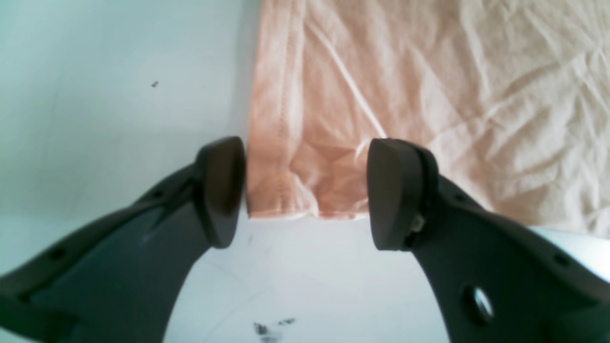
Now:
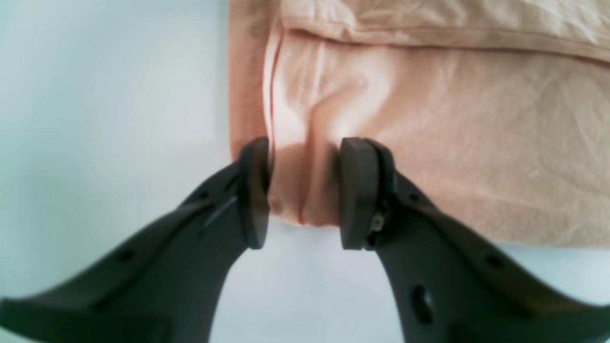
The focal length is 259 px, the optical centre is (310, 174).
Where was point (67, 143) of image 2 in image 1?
out of view
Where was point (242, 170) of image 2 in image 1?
on the gripper
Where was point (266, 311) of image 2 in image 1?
[220, 132]
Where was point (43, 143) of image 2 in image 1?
out of view
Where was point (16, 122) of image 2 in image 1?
out of view
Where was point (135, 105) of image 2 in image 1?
out of view
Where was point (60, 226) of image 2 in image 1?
out of view
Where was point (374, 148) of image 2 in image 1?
on the gripper
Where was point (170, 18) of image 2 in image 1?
out of view
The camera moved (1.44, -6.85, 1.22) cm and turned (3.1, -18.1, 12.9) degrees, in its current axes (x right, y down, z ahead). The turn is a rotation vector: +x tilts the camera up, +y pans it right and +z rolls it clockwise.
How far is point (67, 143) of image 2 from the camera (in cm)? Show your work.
Match in image 1: out of view, so can't triangulate
Estimated depth ≈ 14.9 cm
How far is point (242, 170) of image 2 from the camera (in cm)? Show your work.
Match in image 1: it moves with the camera, so can't triangulate
Estimated depth ≈ 9.0 cm
